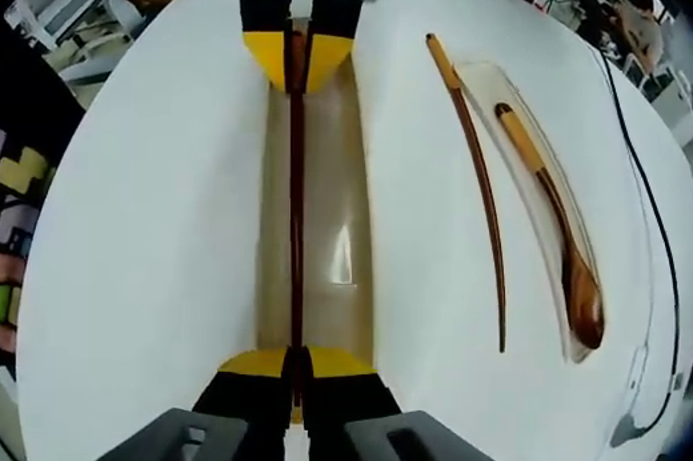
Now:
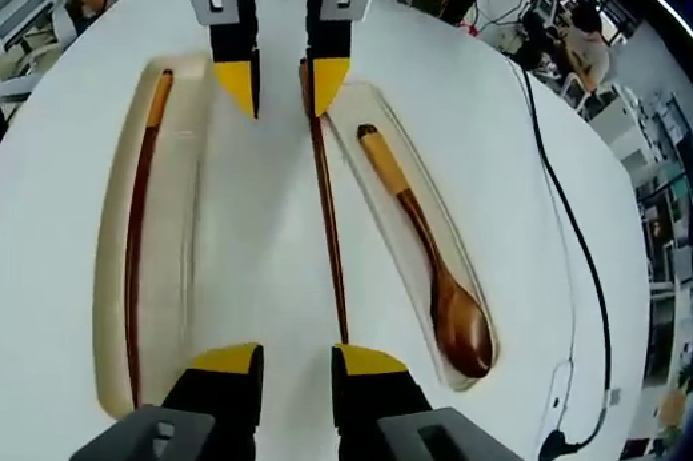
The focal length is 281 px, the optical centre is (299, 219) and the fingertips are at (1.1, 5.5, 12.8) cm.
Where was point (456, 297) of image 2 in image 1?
[583, 273]
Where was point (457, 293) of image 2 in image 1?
[583, 269]
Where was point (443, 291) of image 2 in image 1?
[574, 265]
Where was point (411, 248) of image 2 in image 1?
[548, 225]
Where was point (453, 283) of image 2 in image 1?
[580, 259]
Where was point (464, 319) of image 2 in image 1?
[588, 293]
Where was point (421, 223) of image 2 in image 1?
[557, 201]
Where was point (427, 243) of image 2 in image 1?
[561, 220]
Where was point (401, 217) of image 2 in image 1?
[540, 195]
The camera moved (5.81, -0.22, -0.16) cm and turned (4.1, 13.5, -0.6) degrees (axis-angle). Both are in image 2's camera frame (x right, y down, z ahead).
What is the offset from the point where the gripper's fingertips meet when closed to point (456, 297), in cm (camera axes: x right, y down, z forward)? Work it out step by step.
Match in image 1: (583, 273)
Lens distortion: too large to triangulate
Estimated depth: about 14.5 cm
Right of the camera: about 9.4 cm
Down from the camera: about 4.7 cm
Offset = (right, down, depth) - fingertips = (9.4, 4.7, 14.5) - (1.1, 5.5, 12.8) = (8.3, -0.8, 1.7) cm
Between the fingers? no
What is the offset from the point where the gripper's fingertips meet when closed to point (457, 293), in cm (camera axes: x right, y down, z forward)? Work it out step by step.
Match in image 1: (583, 269)
Lens distortion: too large to triangulate
Estimated depth: about 14.6 cm
Right of the camera: about 9.6 cm
Down from the camera: about 4.5 cm
Offset = (right, down, depth) - fingertips = (9.6, 4.5, 14.6) - (1.1, 5.5, 12.8) = (8.5, -1.0, 1.8) cm
Between the fingers? no
